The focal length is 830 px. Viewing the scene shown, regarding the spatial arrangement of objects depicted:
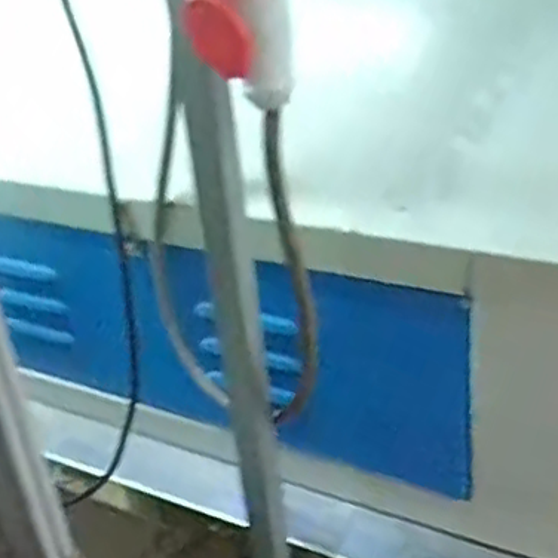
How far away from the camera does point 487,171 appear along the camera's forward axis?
1.107 metres

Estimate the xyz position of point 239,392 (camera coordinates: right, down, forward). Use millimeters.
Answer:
(-38, 111, 810)

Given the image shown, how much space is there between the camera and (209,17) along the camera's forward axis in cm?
52.7

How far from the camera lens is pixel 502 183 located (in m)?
1.145

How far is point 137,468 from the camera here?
109.4cm

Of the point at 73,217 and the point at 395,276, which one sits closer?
the point at 395,276

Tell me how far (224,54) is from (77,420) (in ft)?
2.316

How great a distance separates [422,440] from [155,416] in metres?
0.347

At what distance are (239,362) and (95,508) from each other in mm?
434

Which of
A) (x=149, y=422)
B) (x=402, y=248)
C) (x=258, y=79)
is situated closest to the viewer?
(x=258, y=79)

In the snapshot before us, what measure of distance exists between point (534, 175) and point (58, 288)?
0.617 metres

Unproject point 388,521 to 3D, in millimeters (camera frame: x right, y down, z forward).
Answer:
(118, 264, 918)

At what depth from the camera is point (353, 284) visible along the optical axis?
792 mm

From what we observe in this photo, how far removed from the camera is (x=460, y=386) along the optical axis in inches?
32.42

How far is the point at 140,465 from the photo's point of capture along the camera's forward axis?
1090 millimetres

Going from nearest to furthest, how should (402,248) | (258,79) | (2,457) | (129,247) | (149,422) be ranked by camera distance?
(258,79) < (2,457) < (402,248) < (129,247) < (149,422)

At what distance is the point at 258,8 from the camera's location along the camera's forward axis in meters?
0.551

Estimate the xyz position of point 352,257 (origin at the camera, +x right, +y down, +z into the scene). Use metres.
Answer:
(0.067, -0.020, 0.765)

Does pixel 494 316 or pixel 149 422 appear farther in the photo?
pixel 149 422

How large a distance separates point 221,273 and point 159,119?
0.177m

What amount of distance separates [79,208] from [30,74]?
156 mm

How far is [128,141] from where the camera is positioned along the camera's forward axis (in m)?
0.821
